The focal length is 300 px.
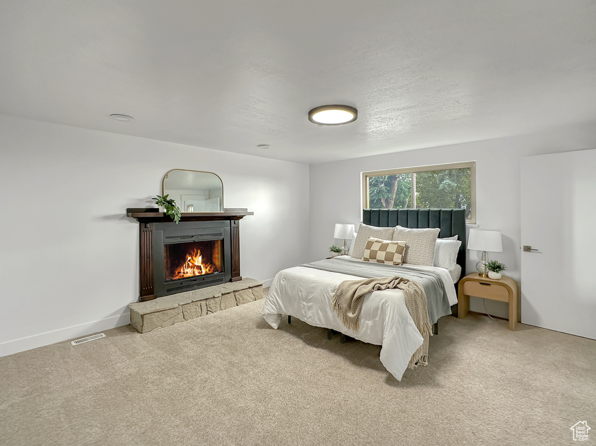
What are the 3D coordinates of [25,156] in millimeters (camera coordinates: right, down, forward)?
(-2759, -668, 3041)

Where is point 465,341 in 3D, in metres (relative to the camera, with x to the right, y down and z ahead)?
(1.79, 1.27, 3.21)

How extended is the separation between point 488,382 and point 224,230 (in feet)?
12.3

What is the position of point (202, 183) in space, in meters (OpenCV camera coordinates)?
(-1.41, -0.59, 4.47)

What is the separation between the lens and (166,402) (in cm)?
222

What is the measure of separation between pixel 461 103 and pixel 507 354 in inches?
94.6

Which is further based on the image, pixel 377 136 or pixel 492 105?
pixel 377 136

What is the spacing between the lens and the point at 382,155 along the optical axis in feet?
16.8

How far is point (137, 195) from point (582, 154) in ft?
16.8

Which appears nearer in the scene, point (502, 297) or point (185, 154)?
point (502, 297)

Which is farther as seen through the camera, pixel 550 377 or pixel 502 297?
pixel 502 297

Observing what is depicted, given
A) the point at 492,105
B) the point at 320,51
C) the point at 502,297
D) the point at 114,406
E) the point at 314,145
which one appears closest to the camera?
the point at 320,51

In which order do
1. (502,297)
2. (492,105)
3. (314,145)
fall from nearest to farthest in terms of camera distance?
(492,105), (502,297), (314,145)

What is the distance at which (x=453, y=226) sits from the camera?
4.25 metres

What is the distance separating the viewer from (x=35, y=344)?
3.12 meters

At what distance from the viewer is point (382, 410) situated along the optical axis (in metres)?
2.11

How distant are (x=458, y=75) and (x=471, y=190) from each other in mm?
2629

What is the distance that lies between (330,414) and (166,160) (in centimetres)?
359

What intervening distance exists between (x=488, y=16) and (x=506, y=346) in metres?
3.05

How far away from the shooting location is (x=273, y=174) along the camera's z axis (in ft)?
18.1

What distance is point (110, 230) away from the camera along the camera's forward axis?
11.9 ft

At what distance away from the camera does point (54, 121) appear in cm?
313

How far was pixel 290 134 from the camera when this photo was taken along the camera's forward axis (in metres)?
3.70
